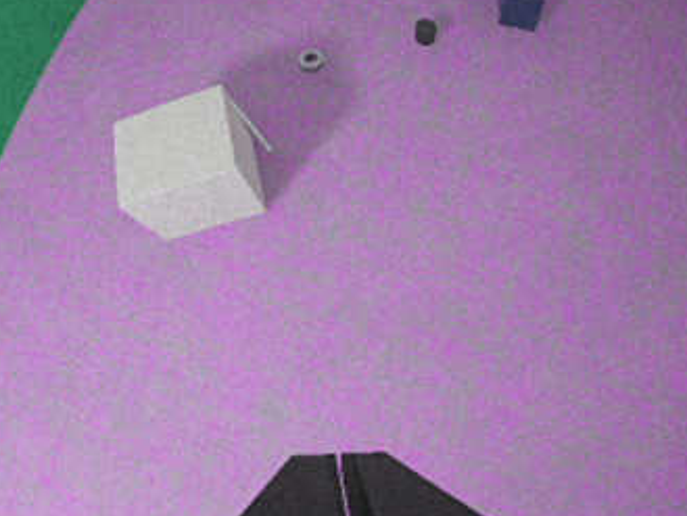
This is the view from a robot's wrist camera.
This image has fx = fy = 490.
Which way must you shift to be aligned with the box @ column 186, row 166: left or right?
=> left
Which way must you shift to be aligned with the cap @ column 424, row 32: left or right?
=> right
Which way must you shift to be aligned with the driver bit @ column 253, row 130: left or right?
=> left
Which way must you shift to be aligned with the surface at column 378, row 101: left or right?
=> right
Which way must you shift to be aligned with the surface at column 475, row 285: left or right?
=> right
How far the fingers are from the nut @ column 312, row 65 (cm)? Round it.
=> 36
